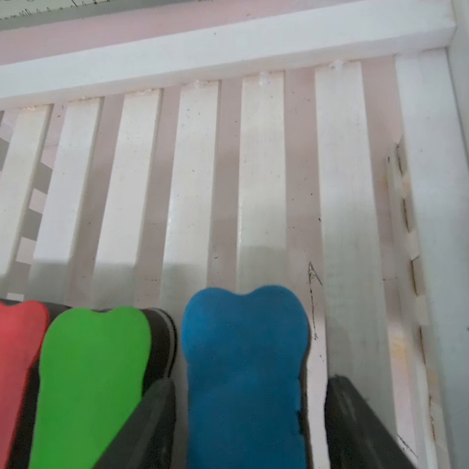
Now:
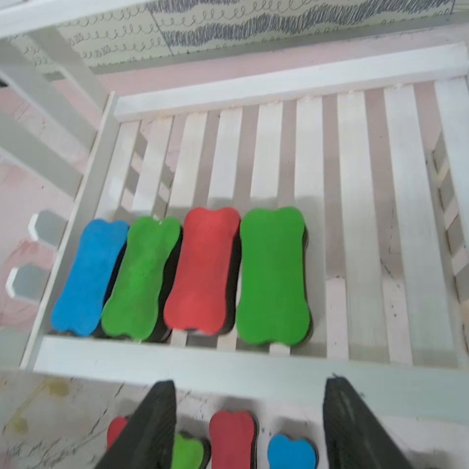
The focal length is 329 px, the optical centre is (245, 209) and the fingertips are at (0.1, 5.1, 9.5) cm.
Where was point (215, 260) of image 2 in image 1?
out of view
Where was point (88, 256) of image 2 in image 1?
out of view
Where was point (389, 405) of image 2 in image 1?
out of view
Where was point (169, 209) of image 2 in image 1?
out of view
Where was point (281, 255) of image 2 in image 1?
[104, 406]
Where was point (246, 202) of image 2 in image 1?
[87, 273]
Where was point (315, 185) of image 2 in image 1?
[196, 244]
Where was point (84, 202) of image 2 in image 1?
out of view
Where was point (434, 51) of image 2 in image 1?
[397, 1]
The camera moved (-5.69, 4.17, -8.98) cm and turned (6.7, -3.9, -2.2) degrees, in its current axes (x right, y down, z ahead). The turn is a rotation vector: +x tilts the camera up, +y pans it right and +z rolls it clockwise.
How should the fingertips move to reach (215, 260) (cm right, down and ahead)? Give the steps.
In image 1: out of view, so can't triangulate
Depth by eye ≈ 19.0 cm
Right of the camera = (x − centre x) × depth ÷ focal length = (215 − 245) × 19.0 ÷ 329 = -1.7 cm
Down from the camera = (y − centre y) × depth ÷ focal length = (260 − 209) × 19.0 ÷ 329 = 2.9 cm
Offset = (right, down, depth) − fingertips = (-1.7, 2.9, 19.0) − (0.1, 5.1, 9.5) = (-1.8, -2.2, 9.5) cm
Is that point where the fingertips would close? no
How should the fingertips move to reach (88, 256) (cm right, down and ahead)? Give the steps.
In image 1: out of view, so can't triangulate
Depth by eye ≈ 21.9 cm
Right of the camera ≈ -10.5 cm
Down from the camera ≈ 2.9 cm
Offset = (right, down, depth) − fingertips = (-10.5, 2.9, 21.9) − (0.1, 5.1, 9.5) = (-10.6, -2.2, 12.4) cm
Is that point where the fingertips would close? no
